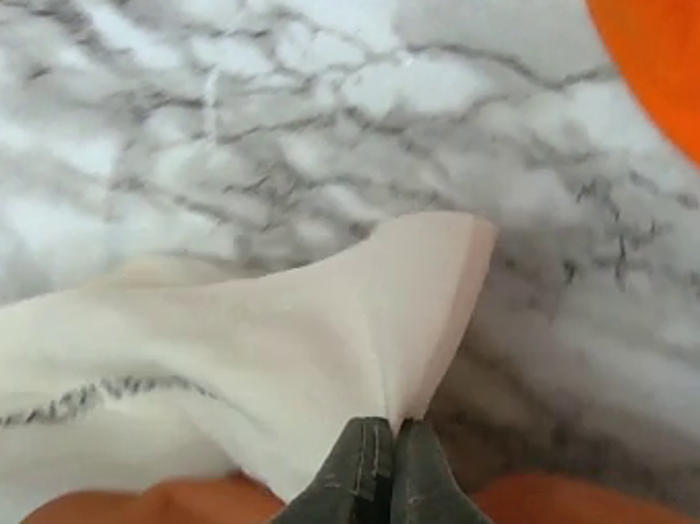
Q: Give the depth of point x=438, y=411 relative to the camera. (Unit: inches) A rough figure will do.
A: roughly 8 inches
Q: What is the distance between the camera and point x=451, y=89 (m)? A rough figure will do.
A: roughly 0.19 metres
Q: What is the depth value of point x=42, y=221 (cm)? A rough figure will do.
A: roughly 25 centimetres
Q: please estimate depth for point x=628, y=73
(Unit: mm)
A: roughly 164 millimetres
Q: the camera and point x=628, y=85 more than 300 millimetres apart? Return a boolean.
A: false
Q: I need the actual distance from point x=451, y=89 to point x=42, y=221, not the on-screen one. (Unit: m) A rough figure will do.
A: roughly 0.14 metres
